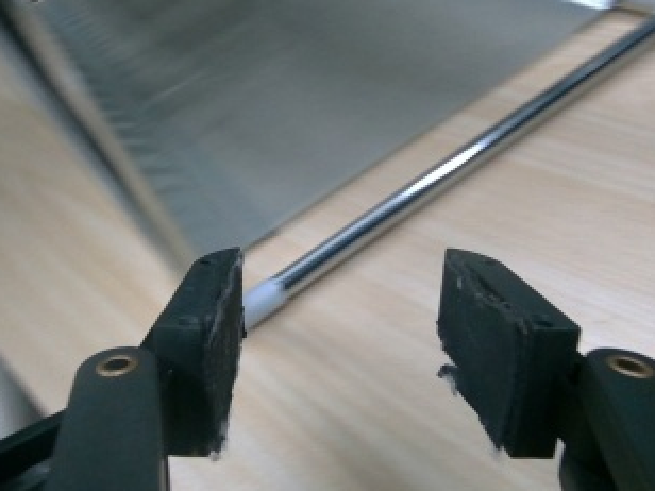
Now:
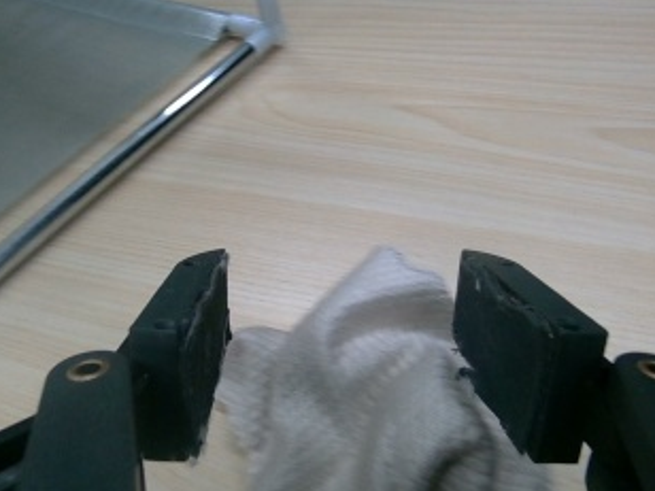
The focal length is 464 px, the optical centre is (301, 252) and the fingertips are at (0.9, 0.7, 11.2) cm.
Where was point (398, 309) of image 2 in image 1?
out of view
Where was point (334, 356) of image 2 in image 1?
out of view
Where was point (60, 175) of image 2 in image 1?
[420, 141]
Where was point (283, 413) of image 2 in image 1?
out of view
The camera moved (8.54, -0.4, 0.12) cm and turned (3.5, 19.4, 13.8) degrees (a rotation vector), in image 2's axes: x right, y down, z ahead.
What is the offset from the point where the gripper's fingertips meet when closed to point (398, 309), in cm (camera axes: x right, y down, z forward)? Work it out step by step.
Same point in image 1: out of view, so can't triangulate
Depth ~ 13.3 cm
Right of the camera = (x - centre x) * depth / focal length = (398 - 301) * 13.3 / 464 = 2.8 cm
Down from the camera = (y - centre y) * depth / focal length = (309 - 252) * 13.3 / 464 = 1.6 cm
From the fingertips = (right, down, depth) - fingertips = (2.8, 1.6, 13.3) - (0.9, 0.7, 11.2) = (1.9, 0.9, 2.1) cm
Between the fingers? no
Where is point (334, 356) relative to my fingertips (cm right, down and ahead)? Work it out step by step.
Same point in image 1: out of view, so can't triangulate
Depth ~ 12.5 cm
Right of the camera = (x - centre x) * depth / focal length = (334 - 301) * 12.5 / 464 = 0.9 cm
Down from the camera = (y - centre y) * depth / focal length = (356 - 252) * 12.5 / 464 = 2.8 cm
From the fingertips = (right, down, depth) - fingertips = (0.9, 2.8, 12.5) - (0.9, 0.7, 11.2) = (0.0, 2.1, 1.3) cm
Between the fingers? no
